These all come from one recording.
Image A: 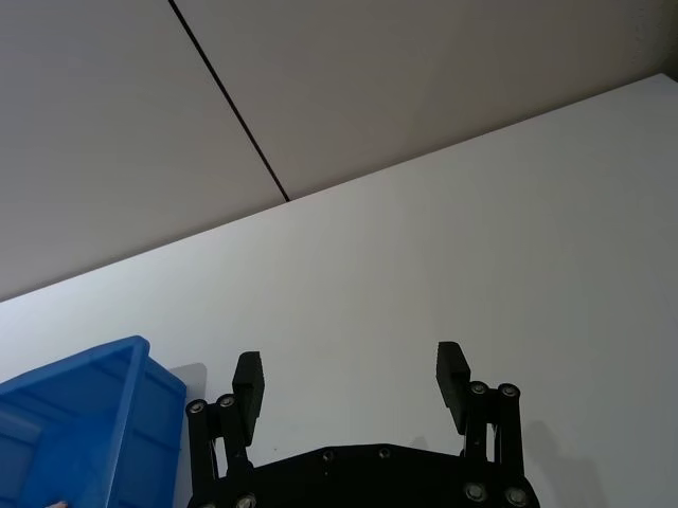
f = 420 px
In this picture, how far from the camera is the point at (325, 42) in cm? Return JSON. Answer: {"estimate_cm": 39.0}
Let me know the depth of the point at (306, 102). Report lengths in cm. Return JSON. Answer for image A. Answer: {"estimate_cm": 43.0}
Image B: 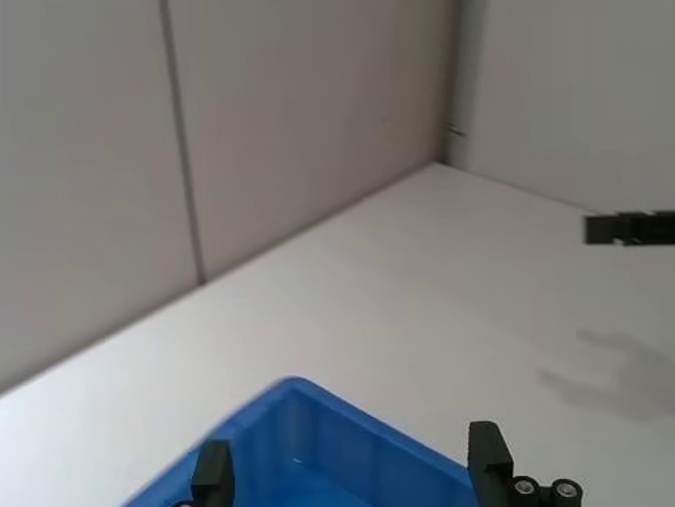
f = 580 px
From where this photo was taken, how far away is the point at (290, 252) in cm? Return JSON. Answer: {"estimate_cm": 64.0}
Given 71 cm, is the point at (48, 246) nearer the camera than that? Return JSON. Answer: {"estimate": true}
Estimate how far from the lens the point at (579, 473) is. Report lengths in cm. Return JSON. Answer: {"estimate_cm": 39.8}
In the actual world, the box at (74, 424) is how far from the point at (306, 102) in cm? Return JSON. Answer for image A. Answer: {"estimate_cm": 38.9}
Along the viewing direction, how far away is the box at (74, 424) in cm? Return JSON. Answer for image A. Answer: {"estimate_cm": 39.3}
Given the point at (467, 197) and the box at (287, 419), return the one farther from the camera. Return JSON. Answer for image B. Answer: {"estimate": "point at (467, 197)"}
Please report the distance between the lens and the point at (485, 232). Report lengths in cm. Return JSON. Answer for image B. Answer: {"estimate_cm": 68.1}
